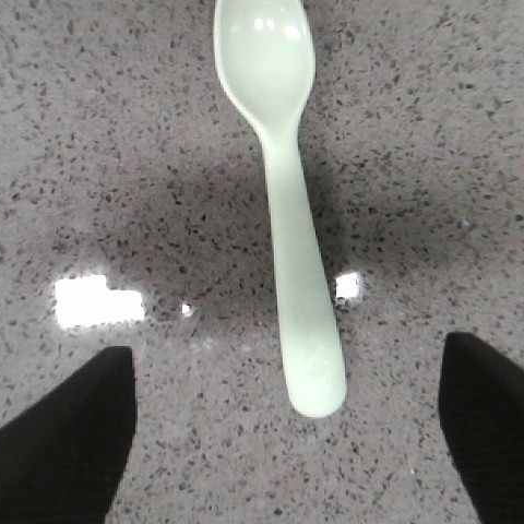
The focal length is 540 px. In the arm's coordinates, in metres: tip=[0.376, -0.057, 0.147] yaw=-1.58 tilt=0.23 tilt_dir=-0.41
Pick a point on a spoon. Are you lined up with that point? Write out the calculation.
Spoon: at (262, 40)
Spot straight below the gripper: (264, 286)
Offset right in the picture ≈ -0.002 m
Offset up in the picture ≈ 0.084 m
Picture right, in the arm's axes = (cos(yaw), sin(yaw)) = (cos(-1.58), sin(-1.58)) = (-0.009, -1.000)
Picture up, in the arm's axes = (-sin(yaw), cos(yaw)) = (1.000, -0.009)
Move = offset right × picture right + offset up × picture up = -0.002 × (-0.009, -1.000) + 0.084 × (1.000, -0.009) = (0.084, 0.001) m
Target = tip + move = (0.376, -0.057) + (0.084, 0.001) = (0.460, -0.056) m
Distance to move = √(0.084² + 0.001²) = 0.084 m
Lined up (within 0.02 m)? 0.084 ≥ 0.02, so no
